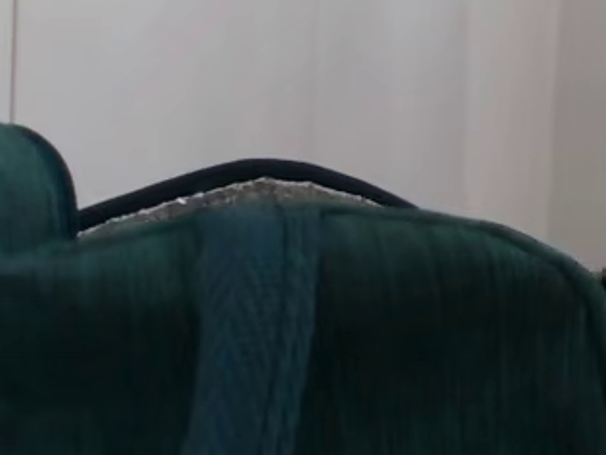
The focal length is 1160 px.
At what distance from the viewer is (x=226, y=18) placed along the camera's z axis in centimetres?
80.8

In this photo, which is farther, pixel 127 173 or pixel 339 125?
pixel 339 125

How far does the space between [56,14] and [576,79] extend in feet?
3.321

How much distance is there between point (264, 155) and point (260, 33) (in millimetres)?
89

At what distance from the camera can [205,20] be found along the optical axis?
784mm

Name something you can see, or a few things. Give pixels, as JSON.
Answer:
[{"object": "bag", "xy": [226, 433]}]

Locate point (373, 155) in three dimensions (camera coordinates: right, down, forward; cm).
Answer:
(6.3, -6.4, 102.9)

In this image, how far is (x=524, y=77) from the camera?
1.407m

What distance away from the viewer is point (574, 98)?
1533 mm

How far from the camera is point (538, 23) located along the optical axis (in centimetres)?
144.7

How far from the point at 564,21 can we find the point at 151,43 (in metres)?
0.934

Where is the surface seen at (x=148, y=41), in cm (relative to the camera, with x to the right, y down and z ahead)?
(-9.6, -11.6, 73.1)

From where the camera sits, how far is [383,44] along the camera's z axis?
3.407 feet

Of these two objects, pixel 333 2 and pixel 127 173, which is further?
pixel 333 2

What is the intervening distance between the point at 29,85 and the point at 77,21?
0.056 meters

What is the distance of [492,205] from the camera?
4.335 ft

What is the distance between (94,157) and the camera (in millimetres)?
688
